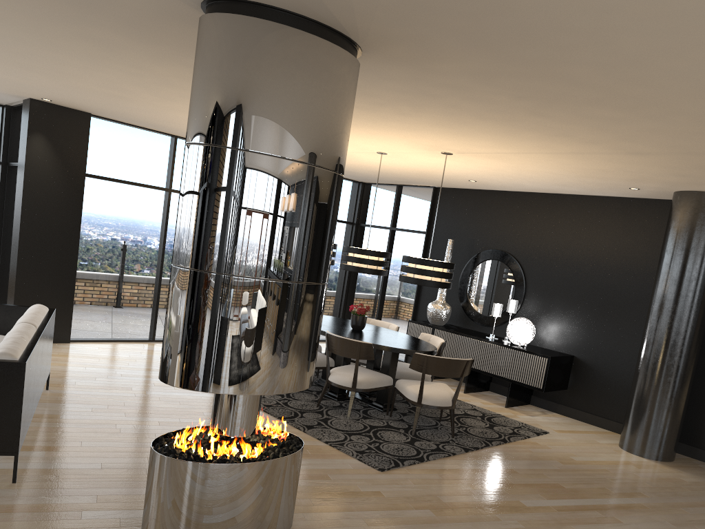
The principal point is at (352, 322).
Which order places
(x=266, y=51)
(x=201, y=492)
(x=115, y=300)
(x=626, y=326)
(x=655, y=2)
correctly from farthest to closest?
(x=115, y=300)
(x=626, y=326)
(x=201, y=492)
(x=266, y=51)
(x=655, y=2)

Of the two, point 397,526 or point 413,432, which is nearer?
point 397,526

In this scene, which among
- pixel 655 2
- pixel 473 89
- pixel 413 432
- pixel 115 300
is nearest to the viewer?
pixel 655 2

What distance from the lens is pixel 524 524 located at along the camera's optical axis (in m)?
4.20

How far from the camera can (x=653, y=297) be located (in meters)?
6.31

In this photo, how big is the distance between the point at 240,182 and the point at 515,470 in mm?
3666

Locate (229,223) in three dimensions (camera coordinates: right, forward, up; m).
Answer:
(-0.59, 2.90, 0.47)

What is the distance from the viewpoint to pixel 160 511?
10.2 ft

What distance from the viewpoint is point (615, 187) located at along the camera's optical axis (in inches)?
259

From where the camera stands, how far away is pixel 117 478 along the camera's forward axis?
3941 mm

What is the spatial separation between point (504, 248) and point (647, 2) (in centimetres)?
619

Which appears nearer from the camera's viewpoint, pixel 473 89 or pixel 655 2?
pixel 655 2

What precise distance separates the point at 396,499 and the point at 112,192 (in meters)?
5.40

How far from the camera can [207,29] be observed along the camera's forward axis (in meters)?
2.82

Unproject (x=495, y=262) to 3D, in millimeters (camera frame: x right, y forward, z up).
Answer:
(1966, 8365, 835)

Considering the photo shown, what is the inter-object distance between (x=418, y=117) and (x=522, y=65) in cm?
161

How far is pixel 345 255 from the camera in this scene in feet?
21.8

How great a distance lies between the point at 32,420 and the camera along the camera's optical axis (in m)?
4.71

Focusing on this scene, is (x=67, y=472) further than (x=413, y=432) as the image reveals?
No

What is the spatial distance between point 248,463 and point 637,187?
17.1ft

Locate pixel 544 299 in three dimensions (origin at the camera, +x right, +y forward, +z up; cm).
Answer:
(248, 786, 29)

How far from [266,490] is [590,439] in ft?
15.1

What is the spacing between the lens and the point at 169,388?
6.13m
